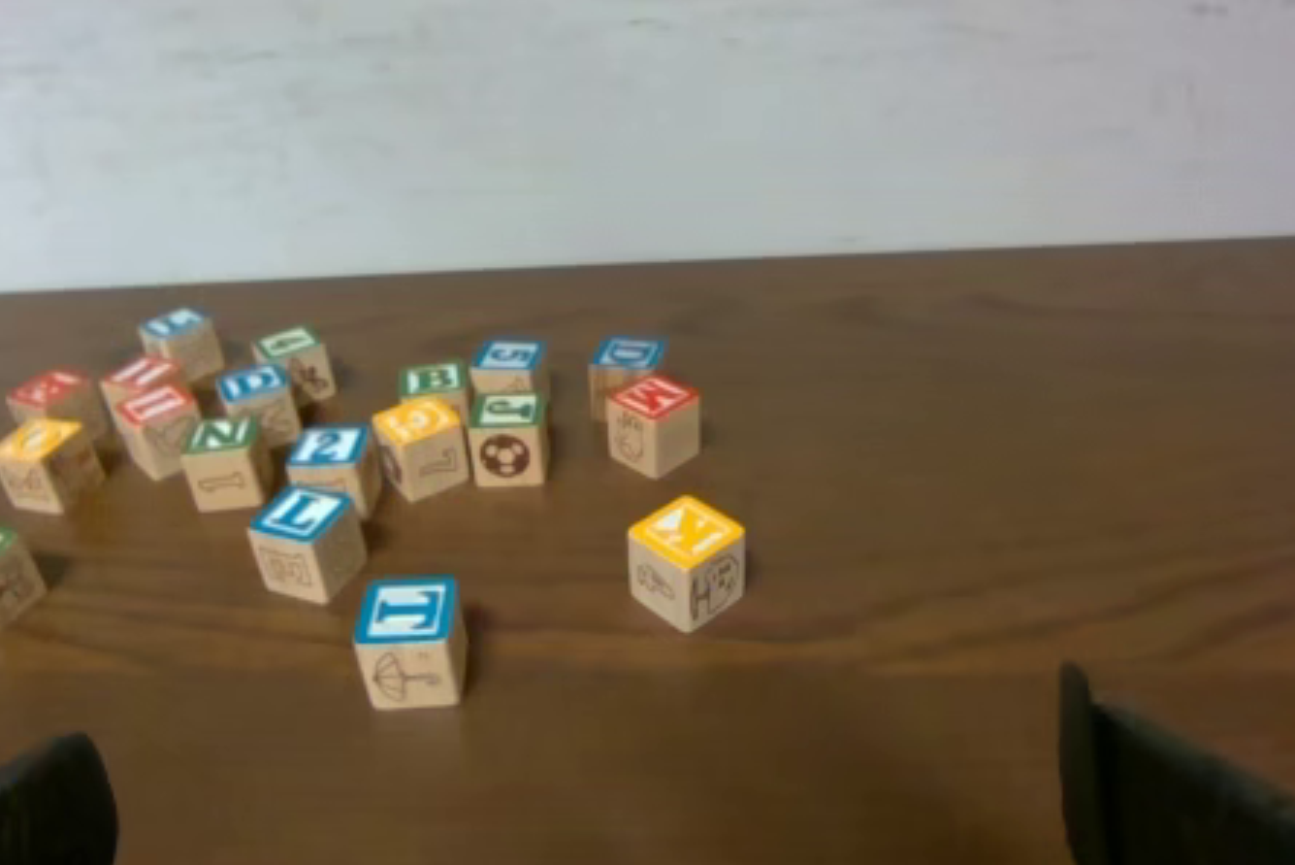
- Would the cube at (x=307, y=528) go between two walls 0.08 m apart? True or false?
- true
